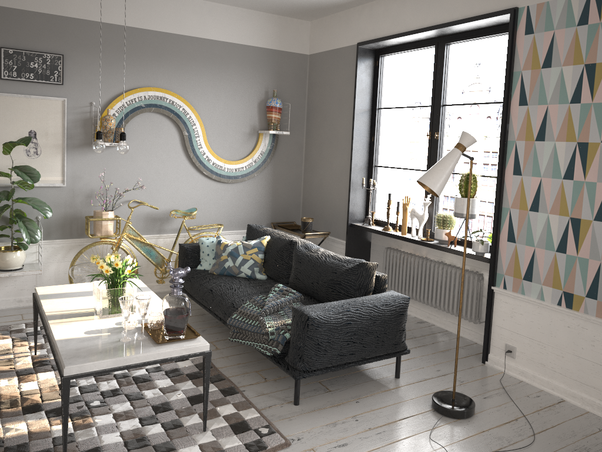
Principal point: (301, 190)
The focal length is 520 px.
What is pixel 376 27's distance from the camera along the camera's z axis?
5.03 metres

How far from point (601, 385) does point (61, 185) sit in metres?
4.51

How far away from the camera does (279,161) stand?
5986 mm

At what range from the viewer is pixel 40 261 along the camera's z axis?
4763 mm

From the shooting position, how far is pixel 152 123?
5178 millimetres

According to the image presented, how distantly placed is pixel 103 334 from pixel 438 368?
236 cm

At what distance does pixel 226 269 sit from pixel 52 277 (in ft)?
5.58

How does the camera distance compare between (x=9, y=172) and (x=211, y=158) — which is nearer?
(x=9, y=172)

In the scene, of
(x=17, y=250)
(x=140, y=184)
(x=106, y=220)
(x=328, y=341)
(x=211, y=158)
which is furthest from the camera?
(x=211, y=158)

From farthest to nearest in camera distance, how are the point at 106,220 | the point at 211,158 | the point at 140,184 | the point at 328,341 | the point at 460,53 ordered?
the point at 460,53 → the point at 211,158 → the point at 140,184 → the point at 106,220 → the point at 328,341

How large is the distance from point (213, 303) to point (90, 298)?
3.23 feet

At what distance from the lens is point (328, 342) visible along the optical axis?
10.3ft

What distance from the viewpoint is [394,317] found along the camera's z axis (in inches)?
135

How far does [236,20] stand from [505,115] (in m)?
3.07

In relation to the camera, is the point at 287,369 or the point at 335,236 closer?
the point at 287,369

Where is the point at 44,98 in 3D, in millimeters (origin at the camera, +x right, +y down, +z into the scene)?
(-2284, -817, 4630)

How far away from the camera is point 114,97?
4.96 meters

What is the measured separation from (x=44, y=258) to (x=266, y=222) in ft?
7.57

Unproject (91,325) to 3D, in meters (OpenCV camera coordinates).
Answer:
(-1.18, 0.76, 2.93)

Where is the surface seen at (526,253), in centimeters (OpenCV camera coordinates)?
(159, 44, 367)

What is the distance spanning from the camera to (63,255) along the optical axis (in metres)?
4.87

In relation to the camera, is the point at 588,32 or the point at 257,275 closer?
the point at 588,32

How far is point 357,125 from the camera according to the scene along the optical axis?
5295 millimetres
